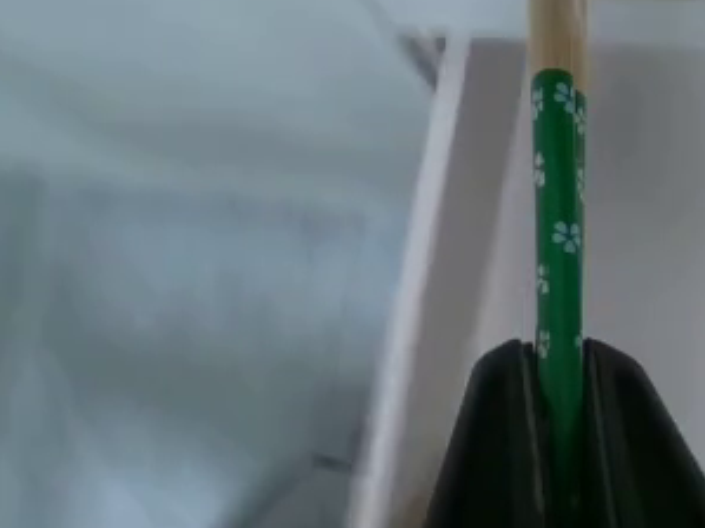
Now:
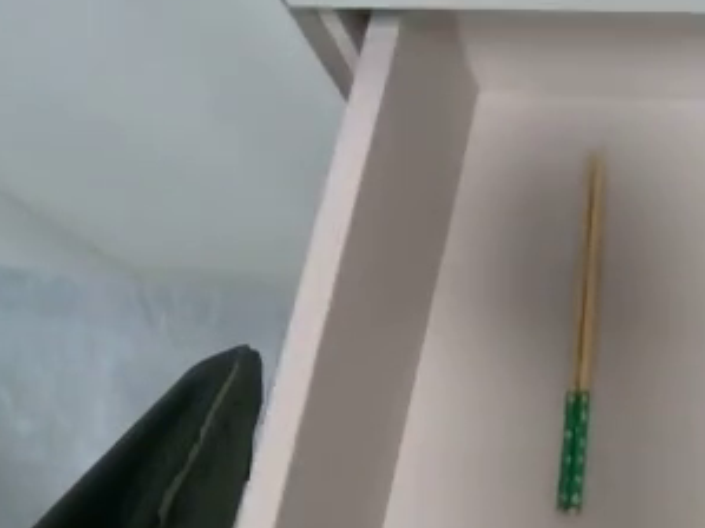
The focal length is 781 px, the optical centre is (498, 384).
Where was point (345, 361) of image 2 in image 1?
[440, 289]
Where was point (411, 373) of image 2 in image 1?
[483, 288]
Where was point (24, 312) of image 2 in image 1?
[133, 217]
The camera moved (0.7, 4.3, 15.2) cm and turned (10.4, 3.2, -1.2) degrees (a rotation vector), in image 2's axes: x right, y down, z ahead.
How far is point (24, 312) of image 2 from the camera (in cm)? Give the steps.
Match in image 1: (133, 217)
Lens distortion: small
Corrected for the turn = (133, 217) rotated by (-10.4, -3.2, 1.2) degrees = (90, 351)
Disparity in x = 90 - 24 = 66 px
Pixels from centre = 90 - 498 = -408 px
Depth = (focal length × move right - pixels from centre × move ahead) / disparity = (781 × 0.7 - (-408) × 15.2) / 66 = (546.7 - (-6201.6)) / 66 = 6748.3 / 66 = 102.2 cm
